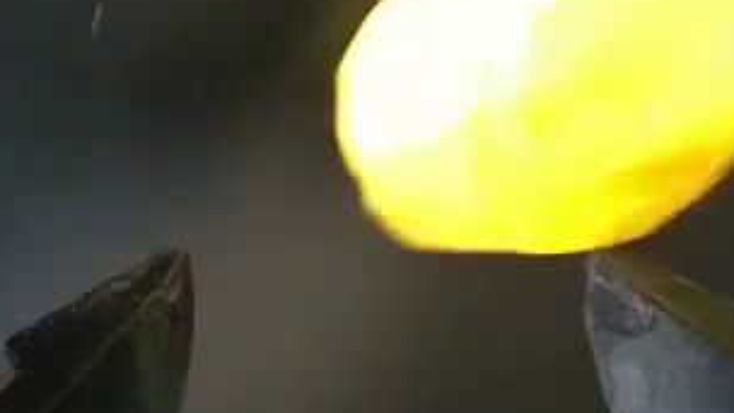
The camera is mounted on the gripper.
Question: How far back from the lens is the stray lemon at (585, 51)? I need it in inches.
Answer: 4.2 inches

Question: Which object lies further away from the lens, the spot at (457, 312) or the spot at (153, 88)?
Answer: The spot at (457, 312)

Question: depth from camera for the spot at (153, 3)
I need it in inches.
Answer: 5.0 inches

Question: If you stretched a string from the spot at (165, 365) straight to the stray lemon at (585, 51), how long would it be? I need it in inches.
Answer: 2.7 inches

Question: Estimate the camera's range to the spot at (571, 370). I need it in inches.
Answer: 6.5 inches

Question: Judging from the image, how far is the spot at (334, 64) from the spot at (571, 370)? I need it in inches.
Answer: 3.2 inches

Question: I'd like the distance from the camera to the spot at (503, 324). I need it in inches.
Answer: 6.3 inches

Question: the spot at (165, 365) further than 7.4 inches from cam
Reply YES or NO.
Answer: NO

